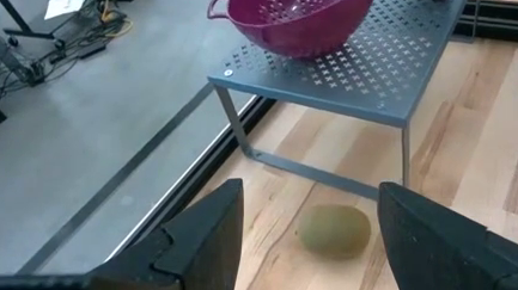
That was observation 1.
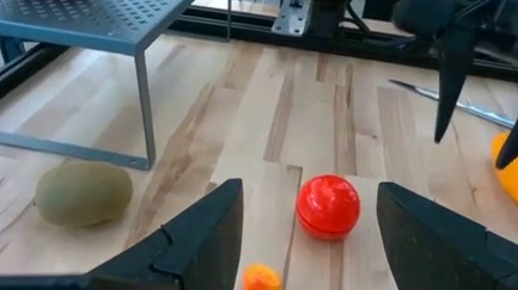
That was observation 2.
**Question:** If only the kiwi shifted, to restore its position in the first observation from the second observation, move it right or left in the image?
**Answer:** Right

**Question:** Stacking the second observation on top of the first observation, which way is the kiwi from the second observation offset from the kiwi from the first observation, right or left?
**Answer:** Left

